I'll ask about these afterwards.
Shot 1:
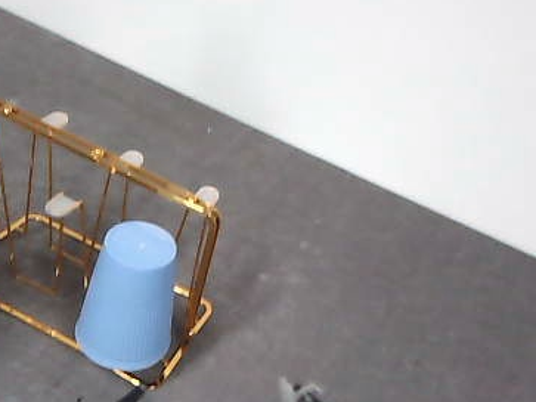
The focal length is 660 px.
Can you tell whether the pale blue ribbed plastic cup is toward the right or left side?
Left
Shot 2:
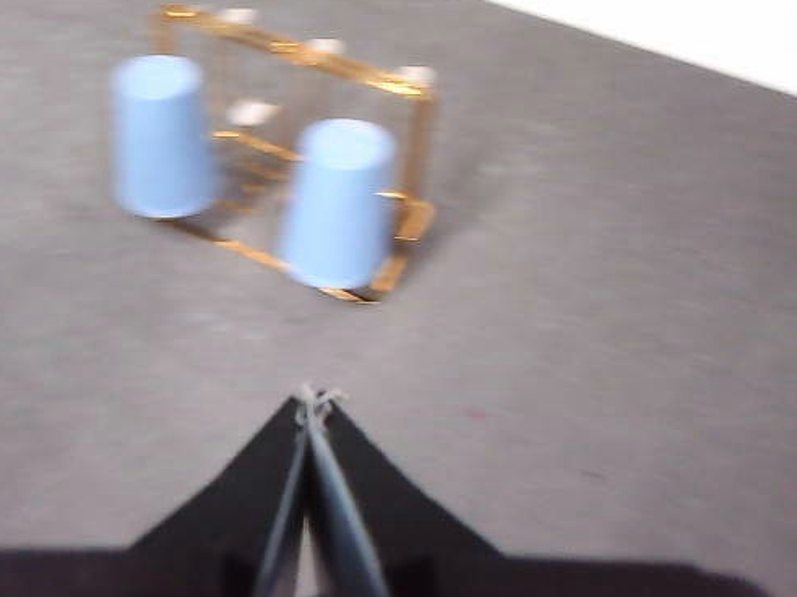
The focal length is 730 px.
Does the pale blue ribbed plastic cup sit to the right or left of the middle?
Left
